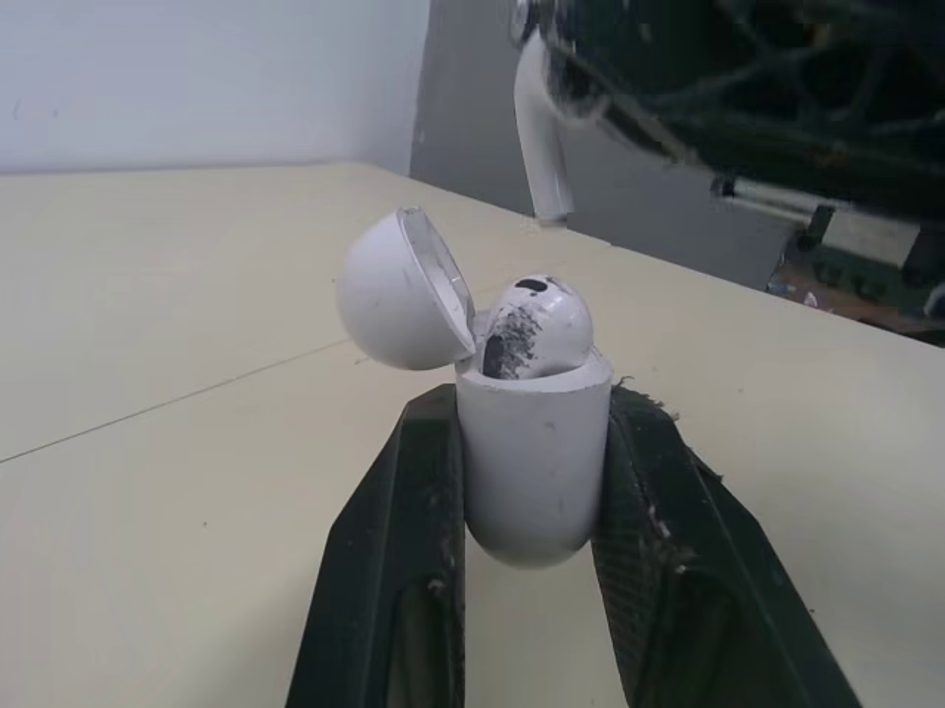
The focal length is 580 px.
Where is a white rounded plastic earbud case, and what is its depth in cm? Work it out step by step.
Pixel: (533, 416)
Endpoints: (398, 209), (593, 524)
Size in pixels = sqrt((593 - 398)^2 + (524 - 209)^2) = 370 px
True size ≈ 4.8 cm
Depth = focal length * true size / size in pixels = 580 * 4.8 / 370 = 7.5 cm
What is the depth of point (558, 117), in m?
0.080
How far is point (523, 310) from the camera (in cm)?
7.4
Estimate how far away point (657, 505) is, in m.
0.063
